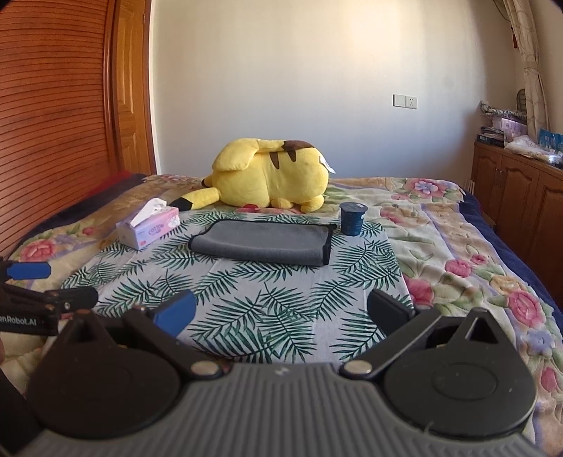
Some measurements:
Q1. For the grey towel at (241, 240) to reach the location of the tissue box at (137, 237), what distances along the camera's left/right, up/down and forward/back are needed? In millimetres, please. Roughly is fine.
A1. left by 242 mm; up by 6 mm; back by 40 mm

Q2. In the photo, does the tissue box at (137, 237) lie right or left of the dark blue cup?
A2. left

